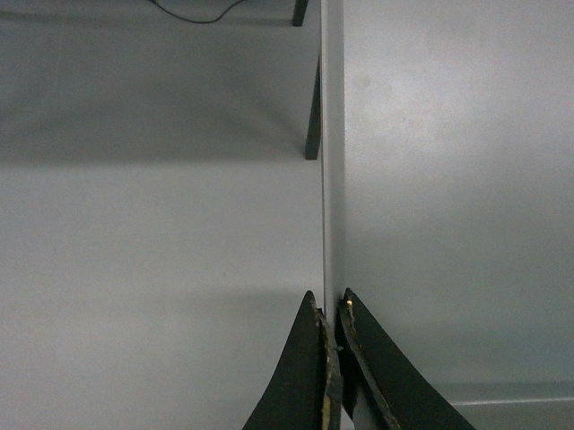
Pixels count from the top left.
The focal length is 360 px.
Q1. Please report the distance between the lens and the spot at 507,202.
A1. Roughly 4.5in.

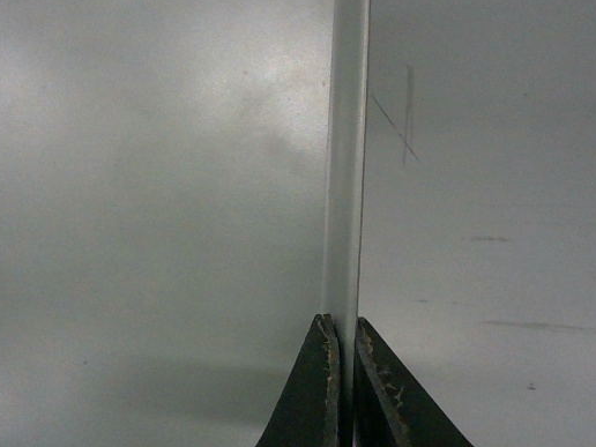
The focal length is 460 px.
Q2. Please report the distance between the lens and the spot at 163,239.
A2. Roughly 4.6in.

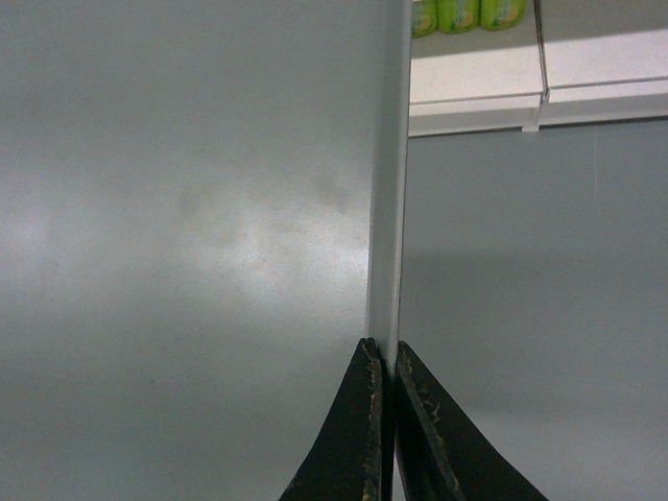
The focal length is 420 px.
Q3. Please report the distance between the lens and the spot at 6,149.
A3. Roughly 5.2in.

